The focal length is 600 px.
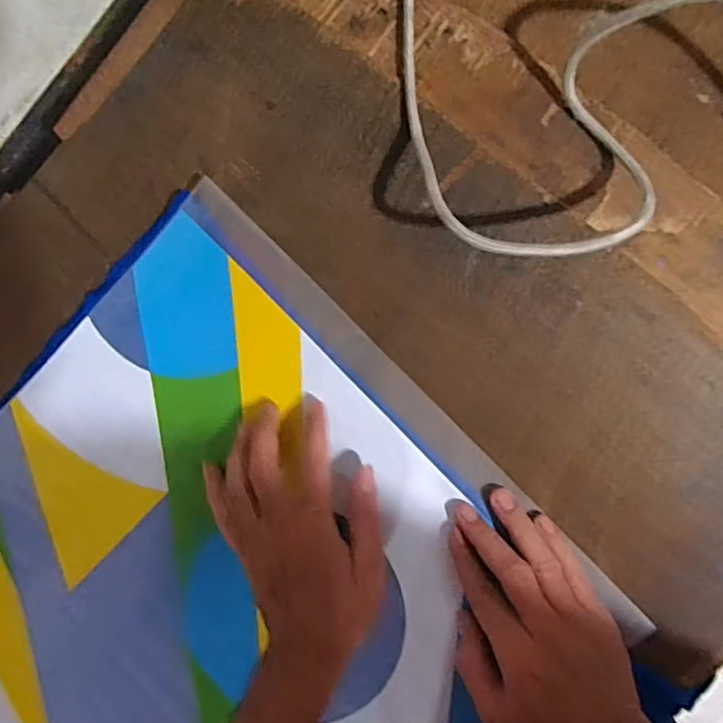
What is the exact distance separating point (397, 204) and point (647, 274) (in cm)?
17.3

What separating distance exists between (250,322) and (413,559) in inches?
8.11

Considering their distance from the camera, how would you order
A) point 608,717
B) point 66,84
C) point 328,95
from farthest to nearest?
point 66,84 > point 328,95 > point 608,717

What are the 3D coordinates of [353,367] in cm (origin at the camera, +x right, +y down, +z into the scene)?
(-0.6, 0.4, 42.5)

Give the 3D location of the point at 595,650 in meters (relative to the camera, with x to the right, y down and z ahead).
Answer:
(0.144, 0.177, 0.376)

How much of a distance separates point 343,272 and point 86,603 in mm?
321

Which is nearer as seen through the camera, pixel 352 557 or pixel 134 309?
pixel 352 557

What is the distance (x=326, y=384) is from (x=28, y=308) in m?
0.257

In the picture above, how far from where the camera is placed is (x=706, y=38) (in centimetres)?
38.3

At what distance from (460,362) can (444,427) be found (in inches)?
1.87

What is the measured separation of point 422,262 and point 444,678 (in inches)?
11.48

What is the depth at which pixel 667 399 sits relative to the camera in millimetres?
397

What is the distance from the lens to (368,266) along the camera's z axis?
41.8cm

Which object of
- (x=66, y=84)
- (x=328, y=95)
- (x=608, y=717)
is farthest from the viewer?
(x=66, y=84)

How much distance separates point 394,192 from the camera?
0.414 m

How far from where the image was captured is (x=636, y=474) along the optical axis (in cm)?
40.3

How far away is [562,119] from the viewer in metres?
0.395

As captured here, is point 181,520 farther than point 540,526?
Yes

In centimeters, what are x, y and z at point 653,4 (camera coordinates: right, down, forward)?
(15.8, -19.4, 31.7)

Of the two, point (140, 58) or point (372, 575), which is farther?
point (140, 58)

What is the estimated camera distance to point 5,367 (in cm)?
48.4

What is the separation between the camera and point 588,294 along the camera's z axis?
0.399 metres

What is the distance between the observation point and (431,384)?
41.9cm
